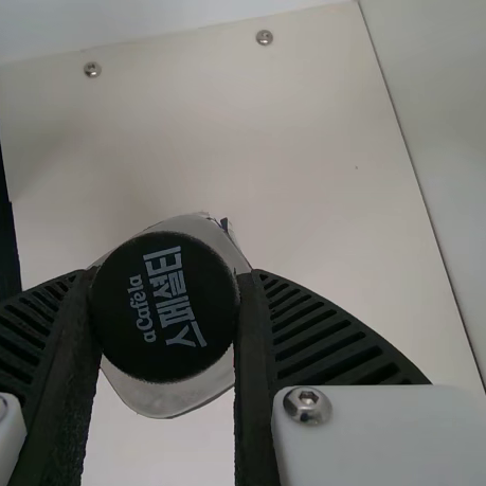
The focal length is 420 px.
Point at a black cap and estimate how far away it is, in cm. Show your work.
Position in the image: (163, 299)
Opposite edges: (164, 232), (164, 381)
Span in the image = 381 - 232 = 149 px
Real span ≈ 3.7 cm
Depth = focal length × real span / span in the image = 420 × 3.7 / 149 = 10.4 cm
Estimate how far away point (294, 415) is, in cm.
6.1
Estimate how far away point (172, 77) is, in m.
0.329
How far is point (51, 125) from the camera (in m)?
0.320
